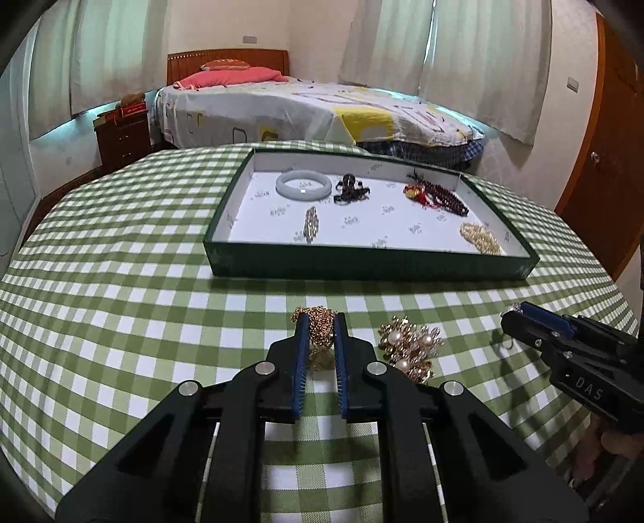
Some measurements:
> Checking: how far is the spot at (163,163) from my camera right now, in centimeters?
The camera is 34.5 cm from the spot at (163,163).
> From the camera, how far is the spot at (190,225), in centimeters?
It's 22.6 cm away.
> Is the bed located at (306,112) in excess of 20 cm from the lens?
Yes.
> So how far away from us is the spot at (511,188) in this picture, in centimeters?
130.2 cm from the camera.
> Is the spot at (296,181) farther from the camera than the spot at (368,67), or is it the other way around?
The more distant is the spot at (368,67).
